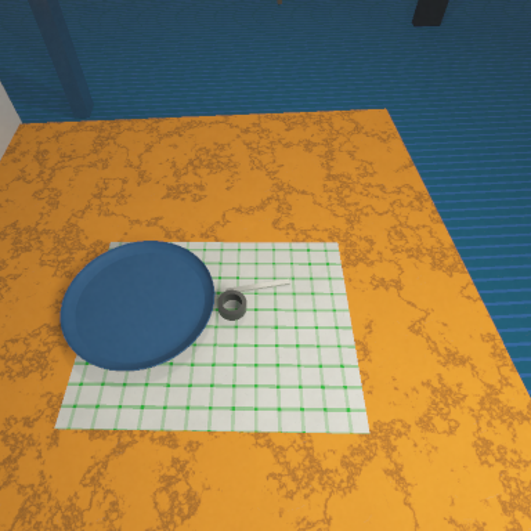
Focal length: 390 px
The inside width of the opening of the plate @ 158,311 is 24.6 centimetres.
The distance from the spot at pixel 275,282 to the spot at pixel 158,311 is 20.3 centimetres.
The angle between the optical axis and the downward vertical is 37°.
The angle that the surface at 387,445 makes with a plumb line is 90°.
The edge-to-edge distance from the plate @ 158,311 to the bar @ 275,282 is 2.3 centimetres.
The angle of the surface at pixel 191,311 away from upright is 90°.
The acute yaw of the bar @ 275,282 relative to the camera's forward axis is 76°.
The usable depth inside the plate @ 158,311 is 1.5 centimetres.
